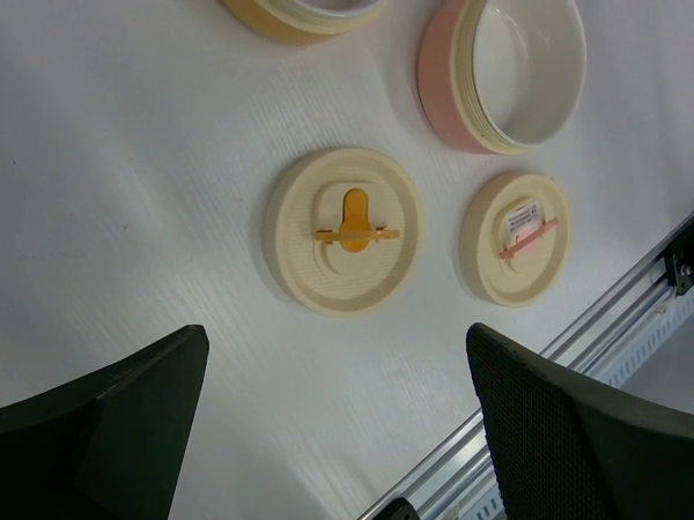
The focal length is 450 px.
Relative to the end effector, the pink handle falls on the right.
